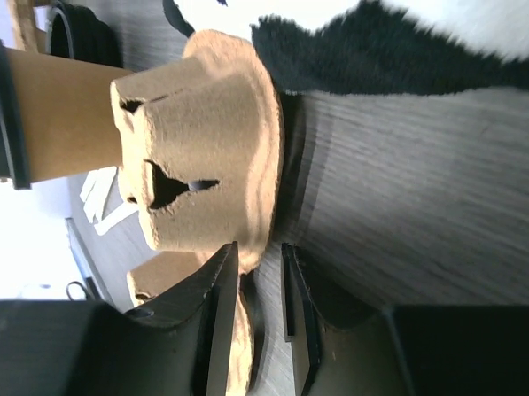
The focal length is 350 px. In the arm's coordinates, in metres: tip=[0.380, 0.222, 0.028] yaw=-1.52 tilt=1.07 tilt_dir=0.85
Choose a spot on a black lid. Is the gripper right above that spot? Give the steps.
Black lid: at (6, 115)
Going straight down, the gripper lands at: (260, 253)
Offset right in the image ≈ -0.114 m
Offset up in the image ≈ 0.059 m
Image right, in the arm's axes = (cos(yaw), sin(yaw)) = (cos(-1.52), sin(-1.52)) = (0.051, -0.999)
Image up, in the arm's axes = (-sin(yaw), cos(yaw)) = (0.999, 0.051)
Move = offset right · image right + offset up · image up = -0.114 · (0.051, -0.999) + 0.059 · (0.999, 0.051) = (0.053, 0.117) m
New position = tip + move = (0.380, 0.222) + (0.053, 0.117) = (0.433, 0.339) m
Length of the move = √(0.053² + 0.117²) = 0.128 m
Lined up (within 0.02 m)? 0.128 ≥ 0.02, so no
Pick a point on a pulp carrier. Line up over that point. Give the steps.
Pulp carrier: at (203, 133)
Going straight down, the gripper lands at: (260, 253)
Offset right in the image ≈ -0.003 m
Offset up in the image ≈ 0.050 m
Image right, in the arm's axes = (cos(yaw), sin(yaw)) = (cos(-1.52), sin(-1.52)) = (0.051, -0.999)
Image up, in the arm's axes = (-sin(yaw), cos(yaw)) = (0.999, 0.051)
Move = offset right · image right + offset up · image up = -0.003 · (0.051, -0.999) + 0.050 · (0.999, 0.051) = (0.050, 0.006) m
New position = tip + move = (0.380, 0.222) + (0.050, 0.006) = (0.430, 0.228) m
Length of the move = √(0.050² + 0.006²) = 0.050 m
Lined up already (within 0.02 m)? 0.050 ≥ 0.02, so no
